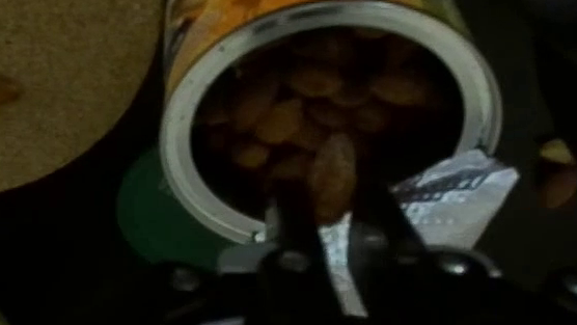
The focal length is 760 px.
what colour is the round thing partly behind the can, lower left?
Dark green
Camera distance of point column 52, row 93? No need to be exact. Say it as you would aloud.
Two hundred thirty-six millimetres.
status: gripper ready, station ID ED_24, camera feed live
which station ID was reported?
The reported station ID is ED_24.
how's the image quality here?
Dim and rather blurry
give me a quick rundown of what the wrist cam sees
An open can of what look like almonds is tipped towards the camera, with the dark gripper fingers around one nut at the rim. A peeled piece of foil hangs off the can, with a green round item beside it. A tan surface with a curved edge is at the upper left.
